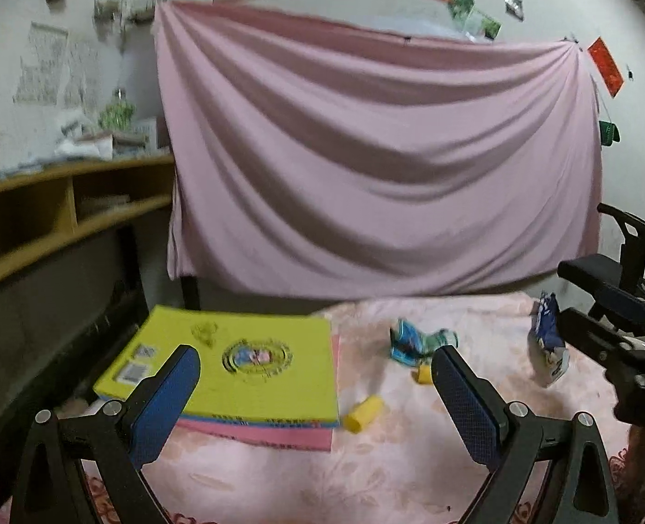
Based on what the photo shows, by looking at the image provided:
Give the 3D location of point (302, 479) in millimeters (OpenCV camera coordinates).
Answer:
(-11, 131, 133)

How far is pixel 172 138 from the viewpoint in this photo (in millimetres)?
729

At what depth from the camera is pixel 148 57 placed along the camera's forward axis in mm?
733

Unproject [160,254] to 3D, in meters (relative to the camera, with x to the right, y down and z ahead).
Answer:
(-0.651, -0.032, 1.009)

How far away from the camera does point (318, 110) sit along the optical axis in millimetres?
784

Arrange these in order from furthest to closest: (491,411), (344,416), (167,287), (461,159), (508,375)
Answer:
(167,287)
(461,159)
(508,375)
(344,416)
(491,411)

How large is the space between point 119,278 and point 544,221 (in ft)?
5.91

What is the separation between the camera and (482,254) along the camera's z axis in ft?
3.07

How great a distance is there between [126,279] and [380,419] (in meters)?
1.22

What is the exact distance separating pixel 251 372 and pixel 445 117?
37.94 inches

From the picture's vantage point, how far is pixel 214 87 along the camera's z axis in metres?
0.72

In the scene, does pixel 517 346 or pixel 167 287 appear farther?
pixel 167 287

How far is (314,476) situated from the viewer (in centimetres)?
13.6

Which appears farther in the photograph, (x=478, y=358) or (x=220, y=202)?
(x=220, y=202)

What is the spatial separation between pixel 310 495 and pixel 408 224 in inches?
34.46

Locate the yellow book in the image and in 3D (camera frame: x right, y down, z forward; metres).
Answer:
[238,367], at (-0.068, 0.086, 0.213)

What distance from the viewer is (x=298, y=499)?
11.9 cm

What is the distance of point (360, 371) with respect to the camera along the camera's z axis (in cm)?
22.2
